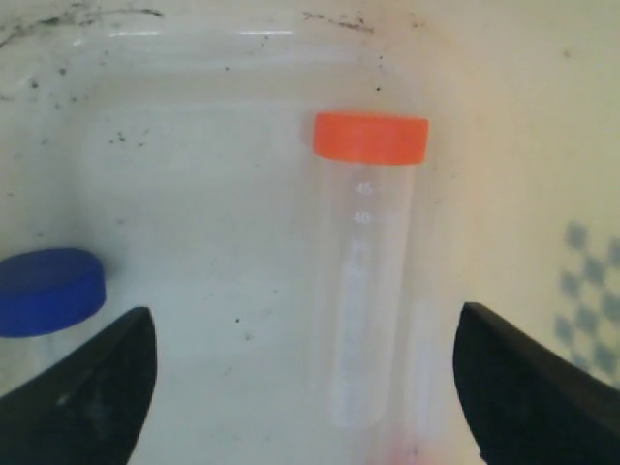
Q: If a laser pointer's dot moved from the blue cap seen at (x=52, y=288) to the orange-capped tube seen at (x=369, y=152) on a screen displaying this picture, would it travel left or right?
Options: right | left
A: right
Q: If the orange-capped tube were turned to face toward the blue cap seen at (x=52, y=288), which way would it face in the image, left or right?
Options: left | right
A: left
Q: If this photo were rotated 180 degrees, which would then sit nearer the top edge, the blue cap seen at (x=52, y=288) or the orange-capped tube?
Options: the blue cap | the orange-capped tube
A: the blue cap
